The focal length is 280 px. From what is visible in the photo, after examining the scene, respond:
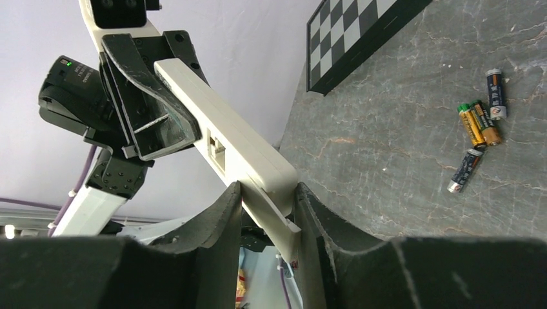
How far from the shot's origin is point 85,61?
1.994ft

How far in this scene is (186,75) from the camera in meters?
0.193

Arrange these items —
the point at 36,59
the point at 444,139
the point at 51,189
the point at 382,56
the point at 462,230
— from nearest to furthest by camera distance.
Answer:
the point at 462,230, the point at 444,139, the point at 382,56, the point at 36,59, the point at 51,189

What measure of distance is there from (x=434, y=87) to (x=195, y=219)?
0.966 ft

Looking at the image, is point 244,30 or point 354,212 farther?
point 244,30

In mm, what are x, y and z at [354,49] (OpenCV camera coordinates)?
(116, -150, 393)

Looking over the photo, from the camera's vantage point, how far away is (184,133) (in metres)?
0.178

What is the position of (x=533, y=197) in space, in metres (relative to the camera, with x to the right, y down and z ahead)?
(0.187, 0.030, 0.197)

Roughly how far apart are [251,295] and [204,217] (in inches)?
29.04

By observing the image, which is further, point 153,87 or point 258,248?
point 258,248

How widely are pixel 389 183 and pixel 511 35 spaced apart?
178 mm

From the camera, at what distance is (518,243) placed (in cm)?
3.4

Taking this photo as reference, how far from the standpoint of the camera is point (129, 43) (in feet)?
0.708

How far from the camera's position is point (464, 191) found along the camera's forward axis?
245mm

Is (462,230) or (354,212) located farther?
(354,212)

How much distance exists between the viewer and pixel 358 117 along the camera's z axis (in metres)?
0.412

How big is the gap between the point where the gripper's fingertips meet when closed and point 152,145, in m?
0.120

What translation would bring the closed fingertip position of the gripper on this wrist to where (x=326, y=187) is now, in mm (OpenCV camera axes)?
(93, 36, 318)

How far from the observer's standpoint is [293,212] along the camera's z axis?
149 mm

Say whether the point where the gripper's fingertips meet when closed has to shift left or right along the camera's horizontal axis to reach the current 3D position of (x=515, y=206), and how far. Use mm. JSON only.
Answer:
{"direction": "right", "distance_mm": 184}

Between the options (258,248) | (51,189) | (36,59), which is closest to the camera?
(258,248)

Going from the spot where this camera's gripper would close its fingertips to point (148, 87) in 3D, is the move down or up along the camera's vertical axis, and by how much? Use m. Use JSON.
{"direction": "up", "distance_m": 0.064}

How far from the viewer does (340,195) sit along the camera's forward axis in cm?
42.6

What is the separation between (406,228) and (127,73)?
0.302m

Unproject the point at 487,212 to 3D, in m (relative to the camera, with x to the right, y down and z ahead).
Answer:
(0.175, 0.046, 0.224)

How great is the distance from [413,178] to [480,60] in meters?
0.127

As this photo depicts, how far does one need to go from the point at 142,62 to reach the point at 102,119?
119mm
